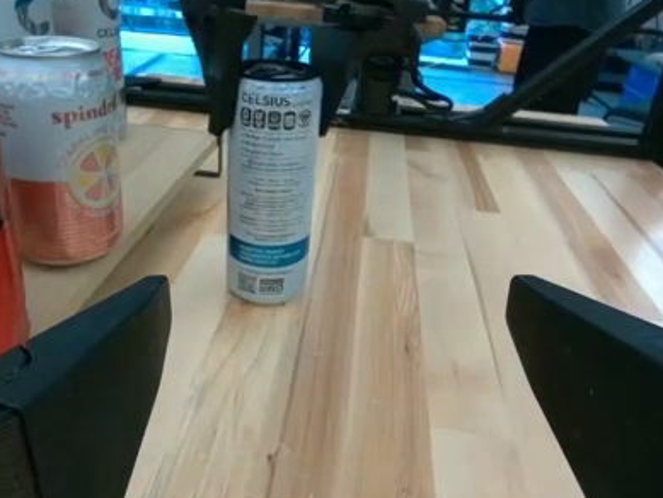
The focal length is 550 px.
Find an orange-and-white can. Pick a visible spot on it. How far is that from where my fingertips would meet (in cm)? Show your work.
Where the fingertips would meet: pixel (340, 301), depth ≈ 11.0 cm
Orange-and-white can: pixel (63, 149), depth ≈ 28.9 cm
Forward = object depth - fingertip depth = 28.9 - 11.0 = 17.9 cm
Right of the fingertips ≈ -12.8 cm
Down from the fingertips ≈ -4.8 cm
Total distance = √(forward² + right² + down²) = √(17.9² + (-12.8)² + (-4.8)²) = 22.5 cm
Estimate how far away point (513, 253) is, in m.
0.473
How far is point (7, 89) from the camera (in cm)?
27.7
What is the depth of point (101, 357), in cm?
7.6
